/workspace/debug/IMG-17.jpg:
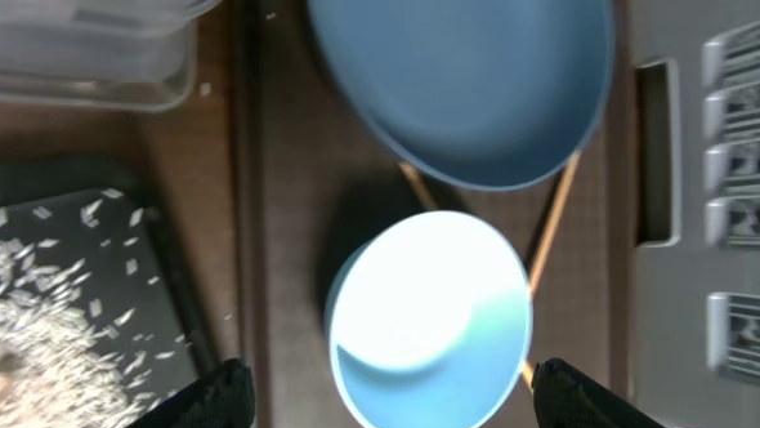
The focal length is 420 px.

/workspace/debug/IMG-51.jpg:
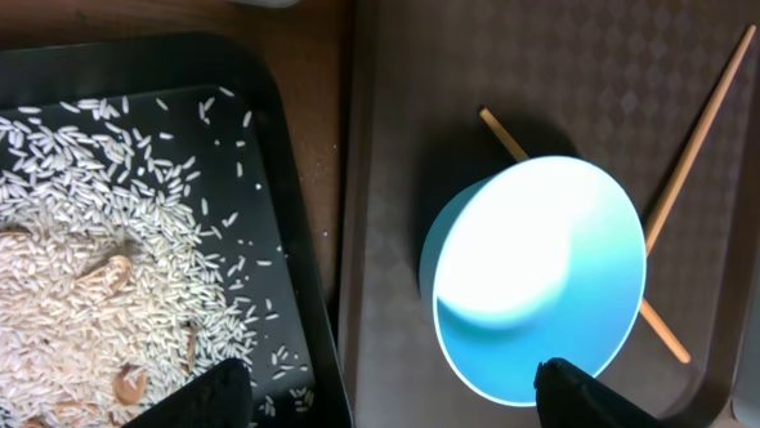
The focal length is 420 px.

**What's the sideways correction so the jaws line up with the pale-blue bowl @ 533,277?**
right: 8.2 cm

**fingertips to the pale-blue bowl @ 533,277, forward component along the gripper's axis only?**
roughly 13.4 cm

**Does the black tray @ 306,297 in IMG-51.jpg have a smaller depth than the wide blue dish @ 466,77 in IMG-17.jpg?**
yes

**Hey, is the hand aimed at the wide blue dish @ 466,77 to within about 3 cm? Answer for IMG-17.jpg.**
no

